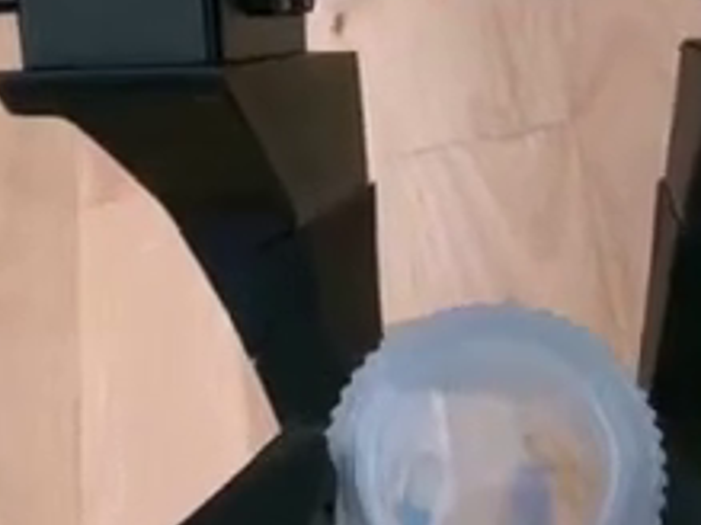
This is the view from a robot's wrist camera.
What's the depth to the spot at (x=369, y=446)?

The depth of the spot at (x=369, y=446) is 9.5 centimeters.

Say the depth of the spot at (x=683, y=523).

The spot at (x=683, y=523) lies at roughly 8.8 centimeters from the camera.

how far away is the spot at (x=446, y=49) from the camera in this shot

Along the camera's viewing axis, the spot at (x=446, y=49) is 28.7 centimeters out.

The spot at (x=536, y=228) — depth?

The image puts the spot at (x=536, y=228) at a depth of 26.2 centimeters.

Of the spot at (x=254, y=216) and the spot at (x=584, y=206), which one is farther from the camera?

As for the spot at (x=584, y=206) and the spot at (x=254, y=216), the farther away is the spot at (x=584, y=206).

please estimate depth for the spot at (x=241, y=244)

As far as I can tell, the spot at (x=241, y=244) is 12.4 centimeters from the camera.

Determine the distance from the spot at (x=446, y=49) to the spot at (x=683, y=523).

The spot at (x=446, y=49) and the spot at (x=683, y=523) are 21.5 centimeters apart.

